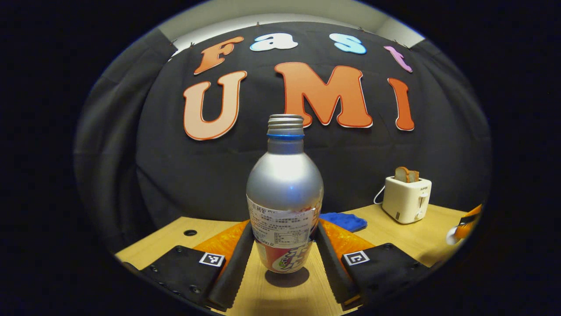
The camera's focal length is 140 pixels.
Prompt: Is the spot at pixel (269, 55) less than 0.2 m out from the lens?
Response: No

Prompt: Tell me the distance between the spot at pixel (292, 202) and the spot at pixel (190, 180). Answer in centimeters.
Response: Estimated: 50.2 cm.

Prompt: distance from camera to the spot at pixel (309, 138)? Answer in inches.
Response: 16.9 in or so.

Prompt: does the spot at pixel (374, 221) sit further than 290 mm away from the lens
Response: Yes

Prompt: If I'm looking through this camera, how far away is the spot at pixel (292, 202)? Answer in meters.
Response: About 0.085 m from the camera.

